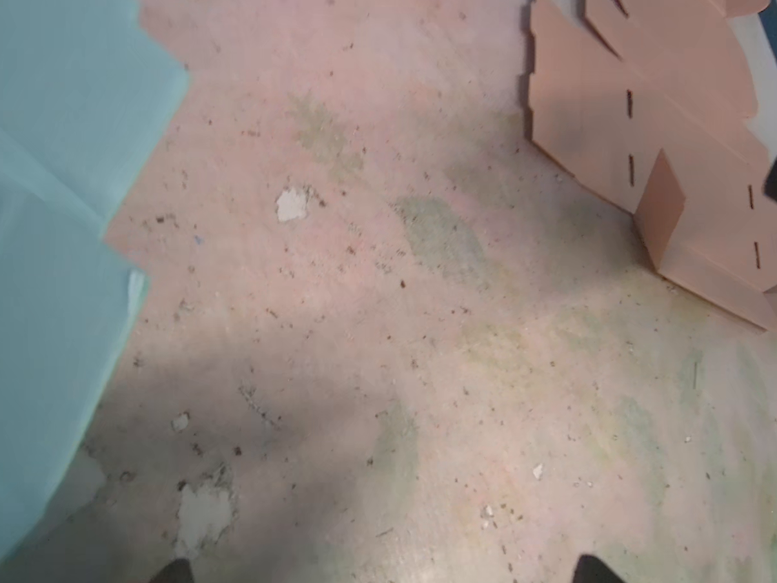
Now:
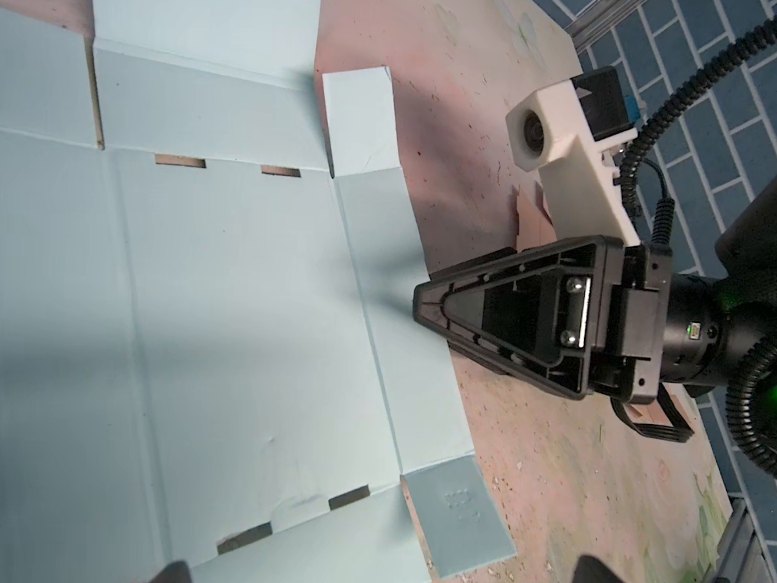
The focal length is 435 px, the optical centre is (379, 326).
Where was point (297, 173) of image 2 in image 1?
moved
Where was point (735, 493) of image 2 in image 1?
out of view
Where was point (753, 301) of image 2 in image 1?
moved
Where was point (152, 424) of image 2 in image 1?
out of view
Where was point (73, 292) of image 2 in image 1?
out of view
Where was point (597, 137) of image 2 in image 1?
moved
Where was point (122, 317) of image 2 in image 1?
out of view
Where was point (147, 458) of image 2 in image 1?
out of view
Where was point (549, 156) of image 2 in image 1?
moved
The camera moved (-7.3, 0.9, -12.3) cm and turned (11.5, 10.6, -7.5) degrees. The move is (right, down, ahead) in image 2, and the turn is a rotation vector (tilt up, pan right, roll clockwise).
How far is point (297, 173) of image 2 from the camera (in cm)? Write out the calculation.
Match in image 1: it moved, so can't triangulate
Estimated depth ~ 23.3 cm
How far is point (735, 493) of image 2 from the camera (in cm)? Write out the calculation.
Match in image 1: out of view, so can't triangulate
Estimated depth ~ 64.3 cm
